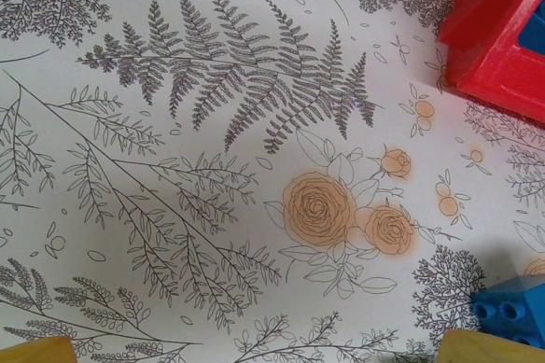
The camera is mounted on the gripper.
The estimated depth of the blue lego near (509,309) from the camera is 0.17m.
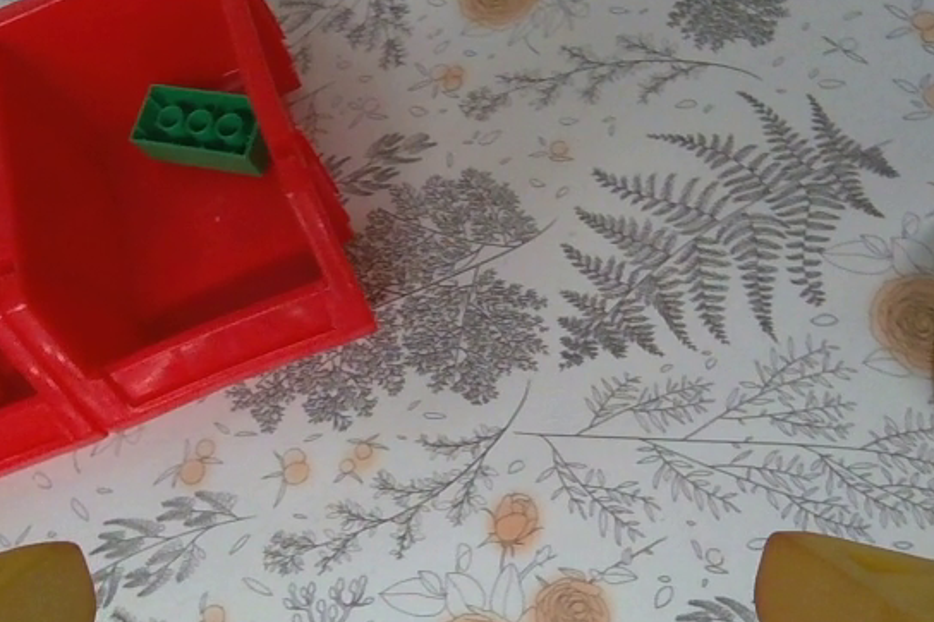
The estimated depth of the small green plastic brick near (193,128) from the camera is 0.32m.
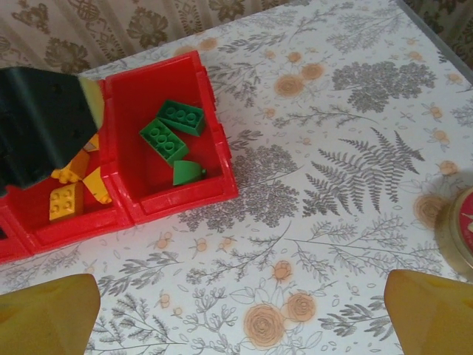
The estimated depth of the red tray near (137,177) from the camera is 0.33m.
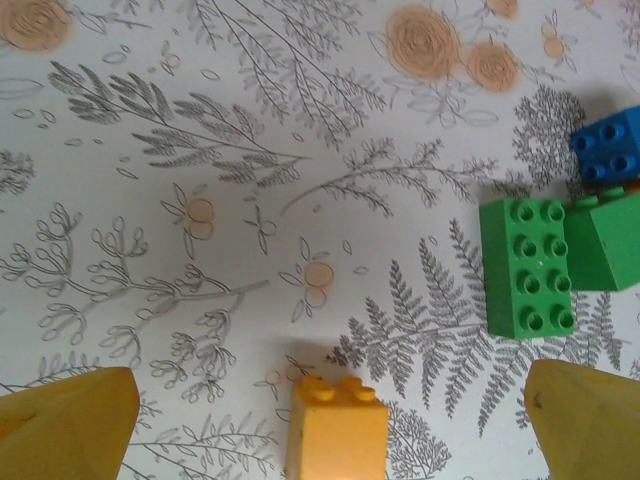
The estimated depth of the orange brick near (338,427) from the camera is 0.14m.
